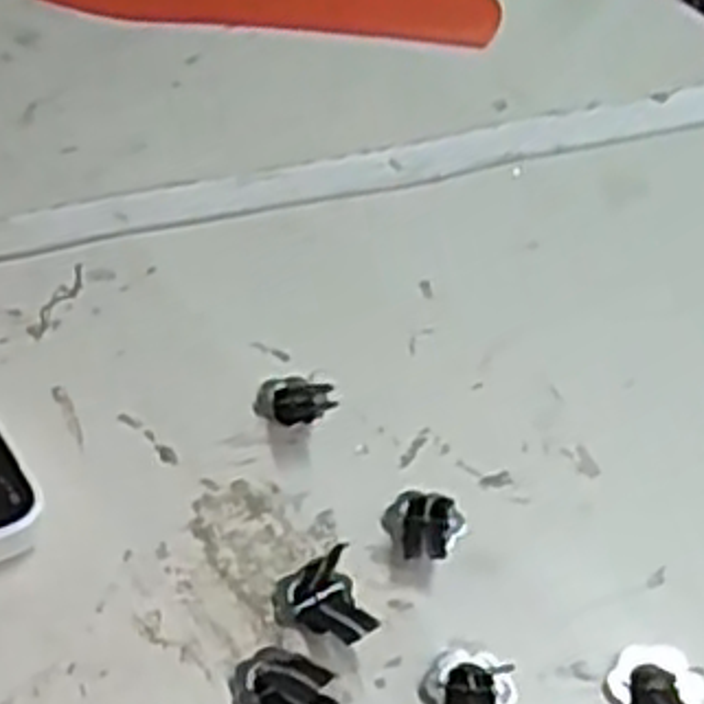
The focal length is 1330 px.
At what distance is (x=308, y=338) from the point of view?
0.51 metres

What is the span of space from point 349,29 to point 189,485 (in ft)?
1.14

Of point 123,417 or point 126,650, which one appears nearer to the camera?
point 126,650

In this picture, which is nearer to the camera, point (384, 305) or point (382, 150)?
point (384, 305)

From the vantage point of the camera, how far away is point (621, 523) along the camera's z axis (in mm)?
458

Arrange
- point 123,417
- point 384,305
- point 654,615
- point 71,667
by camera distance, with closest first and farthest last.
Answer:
point 71,667 < point 654,615 < point 123,417 < point 384,305

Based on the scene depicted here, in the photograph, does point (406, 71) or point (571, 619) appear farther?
point (406, 71)

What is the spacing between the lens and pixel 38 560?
0.42 meters

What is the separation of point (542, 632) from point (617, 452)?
3.62 inches

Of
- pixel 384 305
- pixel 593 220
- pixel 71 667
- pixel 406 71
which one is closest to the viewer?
pixel 71 667

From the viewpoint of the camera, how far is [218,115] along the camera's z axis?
0.62 meters

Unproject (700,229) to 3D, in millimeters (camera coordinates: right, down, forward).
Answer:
(148, -52, 588)

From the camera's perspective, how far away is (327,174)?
60.3 centimetres

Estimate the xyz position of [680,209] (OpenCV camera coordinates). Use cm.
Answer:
(14.2, -6.2, 59.8)

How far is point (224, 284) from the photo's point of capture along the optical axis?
539 millimetres

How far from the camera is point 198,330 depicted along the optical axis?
51.6 cm

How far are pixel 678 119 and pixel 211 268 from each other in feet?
0.84

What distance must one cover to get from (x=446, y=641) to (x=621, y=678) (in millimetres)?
53

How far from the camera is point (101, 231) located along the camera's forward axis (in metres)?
0.56

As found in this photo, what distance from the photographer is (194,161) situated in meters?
0.59

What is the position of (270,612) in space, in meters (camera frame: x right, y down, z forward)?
(-0.025, 0.081, 0.411)

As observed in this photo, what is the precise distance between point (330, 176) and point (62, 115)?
132 millimetres

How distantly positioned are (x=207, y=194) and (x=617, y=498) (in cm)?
22.7
